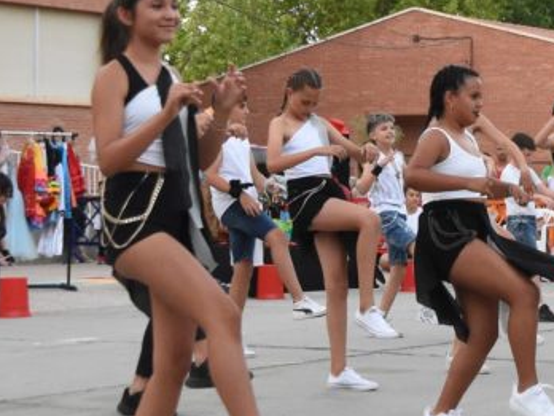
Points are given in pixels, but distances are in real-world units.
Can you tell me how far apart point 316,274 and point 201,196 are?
12.8m

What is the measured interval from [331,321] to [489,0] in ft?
142

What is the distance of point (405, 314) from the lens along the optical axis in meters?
15.5

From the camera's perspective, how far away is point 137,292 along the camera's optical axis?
7.33m

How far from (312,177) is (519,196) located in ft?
4.34

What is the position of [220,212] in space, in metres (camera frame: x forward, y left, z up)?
(13.21, 0.41, -0.03)

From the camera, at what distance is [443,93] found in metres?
8.91

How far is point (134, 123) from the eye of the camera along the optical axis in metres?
6.08

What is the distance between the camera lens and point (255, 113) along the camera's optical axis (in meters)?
49.8

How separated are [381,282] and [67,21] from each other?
12.3 meters

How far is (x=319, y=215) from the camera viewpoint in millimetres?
10731

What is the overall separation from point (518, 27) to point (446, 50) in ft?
6.96

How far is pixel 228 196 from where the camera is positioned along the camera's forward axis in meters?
12.6

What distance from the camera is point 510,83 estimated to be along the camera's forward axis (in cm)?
4547

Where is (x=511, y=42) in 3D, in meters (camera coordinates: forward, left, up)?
(45.44, -6.01, 4.23)

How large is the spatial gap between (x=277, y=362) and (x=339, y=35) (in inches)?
1462

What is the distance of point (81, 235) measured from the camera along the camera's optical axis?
25.6m

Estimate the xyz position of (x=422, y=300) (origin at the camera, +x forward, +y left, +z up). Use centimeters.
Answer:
(819, -67, -42)
